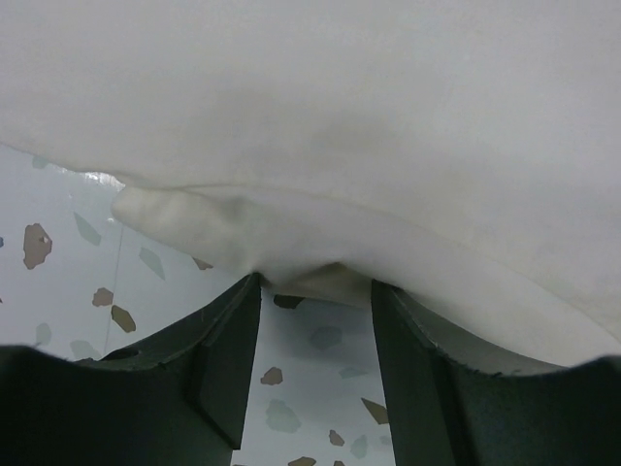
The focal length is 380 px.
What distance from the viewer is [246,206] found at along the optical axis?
0.145 metres

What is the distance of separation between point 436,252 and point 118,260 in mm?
130

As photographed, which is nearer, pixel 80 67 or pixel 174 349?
pixel 174 349

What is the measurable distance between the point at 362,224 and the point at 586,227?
3.46 inches

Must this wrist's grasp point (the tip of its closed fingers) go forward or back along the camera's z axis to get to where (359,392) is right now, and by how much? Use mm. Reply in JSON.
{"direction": "forward", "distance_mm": 23}

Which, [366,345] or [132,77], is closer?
[132,77]

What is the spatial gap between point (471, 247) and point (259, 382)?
10.9 centimetres

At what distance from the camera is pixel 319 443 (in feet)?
0.594

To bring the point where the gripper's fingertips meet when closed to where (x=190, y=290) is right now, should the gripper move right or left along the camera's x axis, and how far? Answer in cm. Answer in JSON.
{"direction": "left", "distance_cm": 5.2}

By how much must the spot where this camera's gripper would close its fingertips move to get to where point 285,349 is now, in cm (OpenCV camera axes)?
(-1.3, 3.1, 1.8)

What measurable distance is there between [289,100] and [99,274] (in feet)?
0.351

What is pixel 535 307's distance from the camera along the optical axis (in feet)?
0.517

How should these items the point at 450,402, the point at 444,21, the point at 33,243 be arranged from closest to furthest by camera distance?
the point at 450,402
the point at 444,21
the point at 33,243

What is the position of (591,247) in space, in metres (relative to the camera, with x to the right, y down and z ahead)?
(0.108, 0.003, 0.150)

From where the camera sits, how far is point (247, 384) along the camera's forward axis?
123mm

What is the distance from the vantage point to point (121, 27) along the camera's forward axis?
13.2 cm

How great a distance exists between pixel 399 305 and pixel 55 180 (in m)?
0.139

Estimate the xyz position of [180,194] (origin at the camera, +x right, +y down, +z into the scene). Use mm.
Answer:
(-52, -17, 144)

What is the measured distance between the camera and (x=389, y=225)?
0.148 metres

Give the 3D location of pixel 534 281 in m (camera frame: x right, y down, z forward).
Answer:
(0.088, 0.017, 0.154)

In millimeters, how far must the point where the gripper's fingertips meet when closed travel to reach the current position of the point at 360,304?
22

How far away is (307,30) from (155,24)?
5.3cm

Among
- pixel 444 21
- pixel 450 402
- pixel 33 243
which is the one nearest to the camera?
pixel 450 402

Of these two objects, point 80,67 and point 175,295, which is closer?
point 80,67

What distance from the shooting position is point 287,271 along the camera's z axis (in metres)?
0.150

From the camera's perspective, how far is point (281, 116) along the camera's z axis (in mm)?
139

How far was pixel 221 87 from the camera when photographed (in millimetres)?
137
